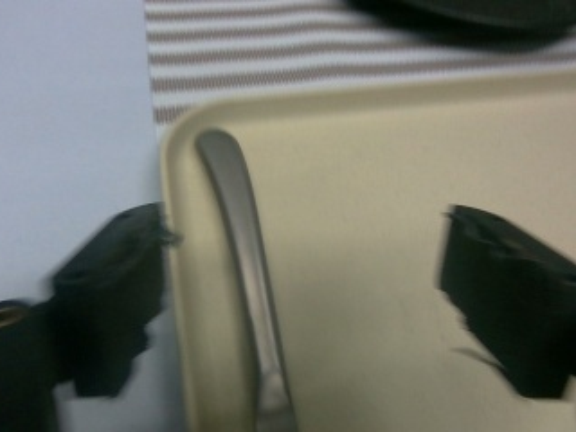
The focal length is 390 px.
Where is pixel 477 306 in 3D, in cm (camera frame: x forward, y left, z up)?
(8.4, -4.0, -1.9)

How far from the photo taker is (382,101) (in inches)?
7.66

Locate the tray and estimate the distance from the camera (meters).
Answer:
(427,162), 0.181 meters

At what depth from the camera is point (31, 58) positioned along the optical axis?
200 mm

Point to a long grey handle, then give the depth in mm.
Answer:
(242, 225), 146 mm

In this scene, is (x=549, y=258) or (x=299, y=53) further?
(x=299, y=53)

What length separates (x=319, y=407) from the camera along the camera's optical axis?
0.117 metres

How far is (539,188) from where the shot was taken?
180 mm

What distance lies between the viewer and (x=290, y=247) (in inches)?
5.79

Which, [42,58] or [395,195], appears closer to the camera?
[395,195]

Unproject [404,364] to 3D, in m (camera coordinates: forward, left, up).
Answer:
(0.127, -0.037, -0.048)

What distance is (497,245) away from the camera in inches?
3.11

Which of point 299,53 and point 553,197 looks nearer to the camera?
point 553,197

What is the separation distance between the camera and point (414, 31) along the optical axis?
0.252 meters

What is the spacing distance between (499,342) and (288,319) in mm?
67

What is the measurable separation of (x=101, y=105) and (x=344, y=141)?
118 millimetres

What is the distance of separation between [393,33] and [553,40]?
0.108 metres

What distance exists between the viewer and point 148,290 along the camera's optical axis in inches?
3.15

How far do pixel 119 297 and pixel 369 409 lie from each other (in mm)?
86
